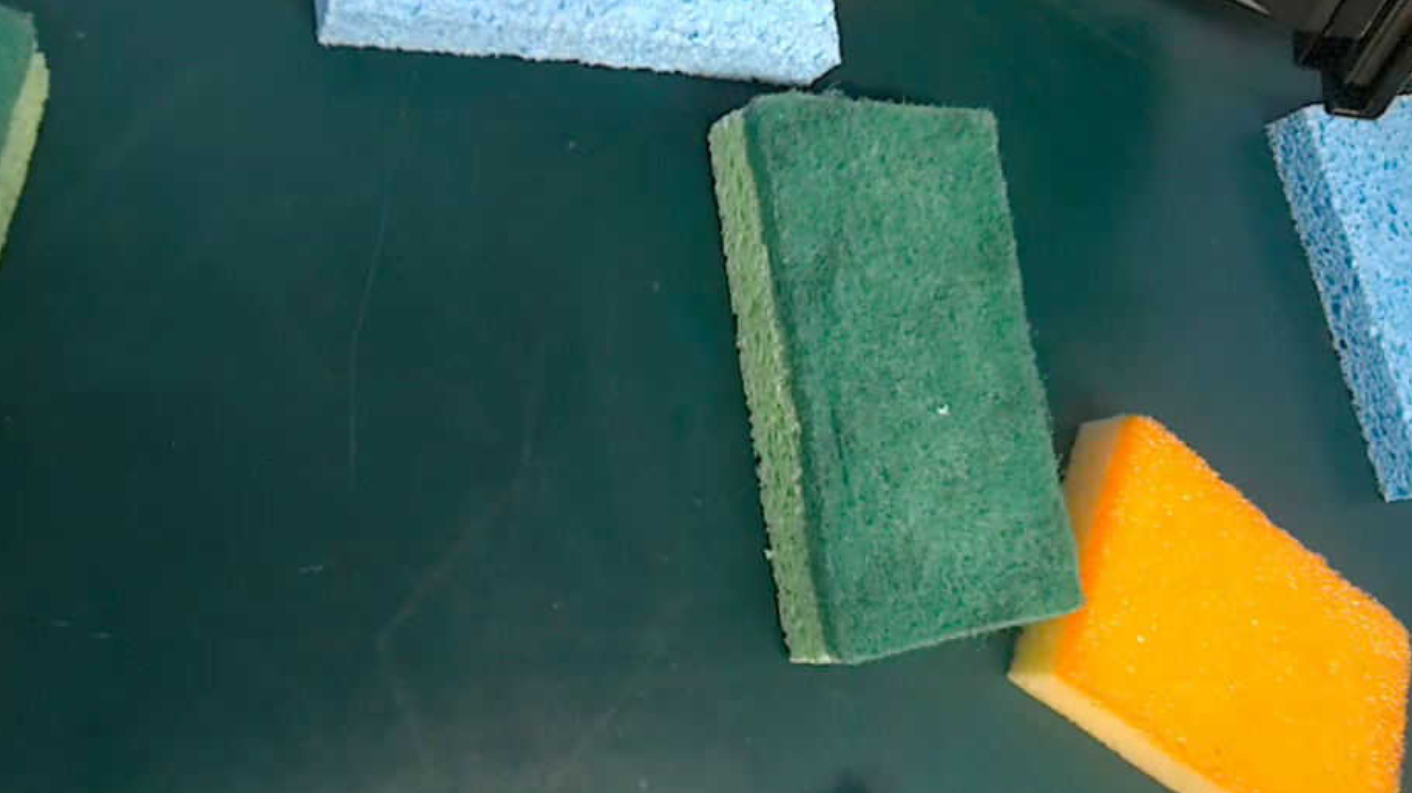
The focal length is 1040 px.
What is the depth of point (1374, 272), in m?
0.320
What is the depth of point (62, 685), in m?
0.165
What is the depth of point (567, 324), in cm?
21.3
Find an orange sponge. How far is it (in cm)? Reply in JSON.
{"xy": [1218, 662], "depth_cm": 25.1}
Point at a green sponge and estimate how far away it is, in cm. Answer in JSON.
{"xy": [900, 412], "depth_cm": 22.0}
